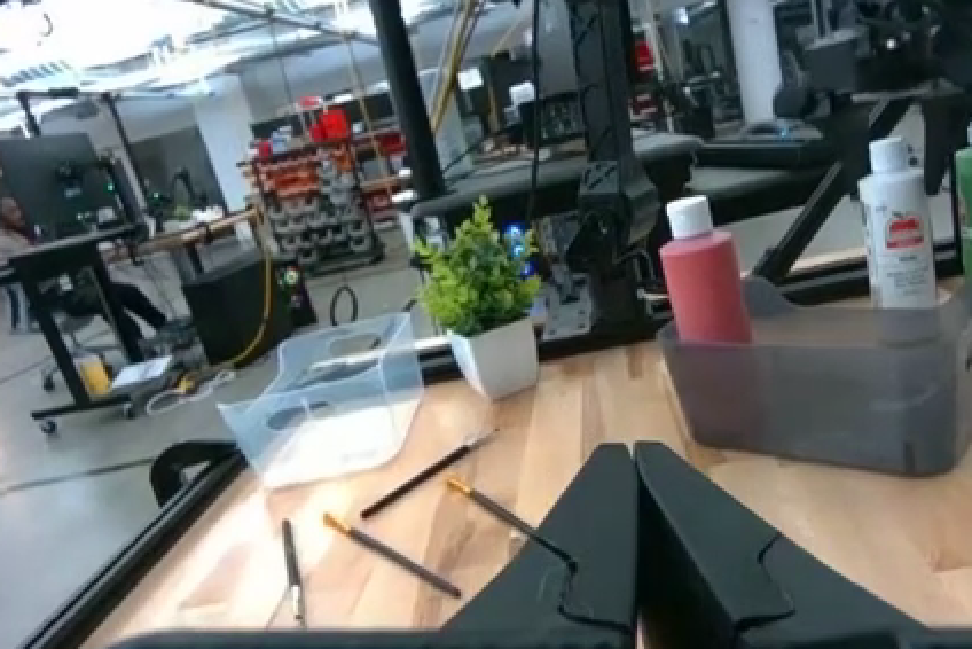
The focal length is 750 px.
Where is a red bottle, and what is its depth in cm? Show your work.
Location: (702, 264)
Opposite edges: (687, 197), (715, 341)
Size in the image = sqrt((715 - 687)^2 + (341 - 197)^2) = 147 px
Physical size: about 10.0 cm
Distance from the camera = focal length * physical size / size in the image = 750 * 10.0 / 147 = 51.0 cm
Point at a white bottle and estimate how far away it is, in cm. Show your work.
Location: (890, 189)
Opposite edges: (866, 227), (929, 220)
Size in the image = sqrt((929 - 866)^2 + (227 - 220)^2) = 63 px
Physical size: about 3.9 cm
Distance from the camera = focal length * physical size / size in the image = 750 * 3.9 / 63 = 46.4 cm
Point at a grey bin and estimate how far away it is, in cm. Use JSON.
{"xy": [856, 388], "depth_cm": 43.8}
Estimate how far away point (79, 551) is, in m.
2.48
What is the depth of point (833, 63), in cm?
54.0
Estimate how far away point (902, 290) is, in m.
0.49
